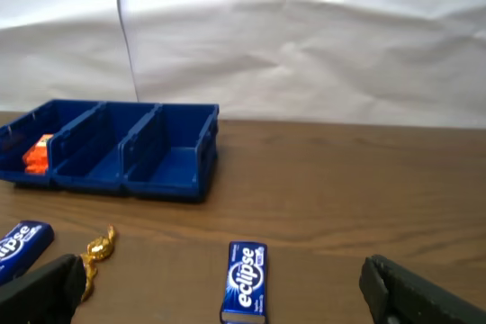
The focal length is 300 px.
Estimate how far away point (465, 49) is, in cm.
50.3
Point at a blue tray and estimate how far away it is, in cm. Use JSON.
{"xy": [130, 148], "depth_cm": 37.8}
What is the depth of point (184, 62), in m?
0.571
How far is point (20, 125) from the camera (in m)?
0.438
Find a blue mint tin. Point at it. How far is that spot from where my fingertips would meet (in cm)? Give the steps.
Where the fingertips would meet: pixel (227, 255), depth ≈ 9.9 cm
Blue mint tin: pixel (243, 310), depth ≈ 23.8 cm
Ahead = object depth − fingertip depth = 23.8 − 9.9 = 13.9 cm
Right of the fingertips ≈ 1.3 cm
Down from the fingertips ≈ 8.7 cm
Distance = √(ahead² + right² + down²) = √(13.9² + 1.3² + 8.7²) = 16.4 cm
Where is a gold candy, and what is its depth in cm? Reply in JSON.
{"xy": [101, 247], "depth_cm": 31.2}
